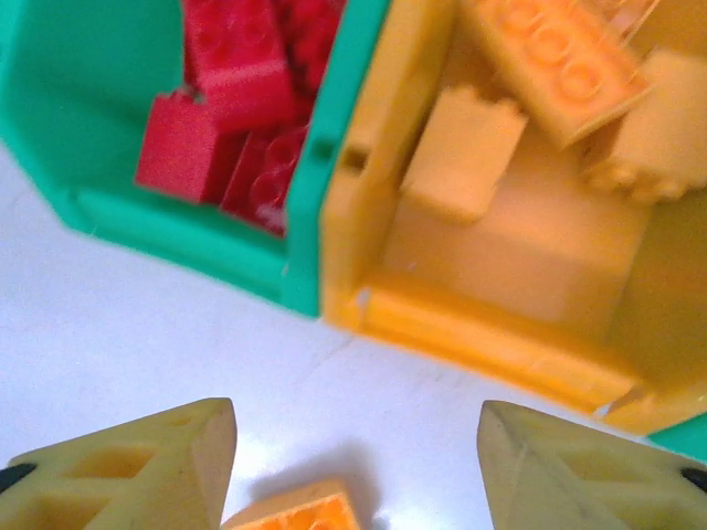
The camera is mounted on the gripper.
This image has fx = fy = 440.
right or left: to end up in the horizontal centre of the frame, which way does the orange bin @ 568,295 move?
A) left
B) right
A) left
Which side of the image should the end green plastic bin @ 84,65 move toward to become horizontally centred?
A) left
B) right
B) right
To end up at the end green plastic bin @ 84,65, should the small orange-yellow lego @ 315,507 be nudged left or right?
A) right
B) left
B) left
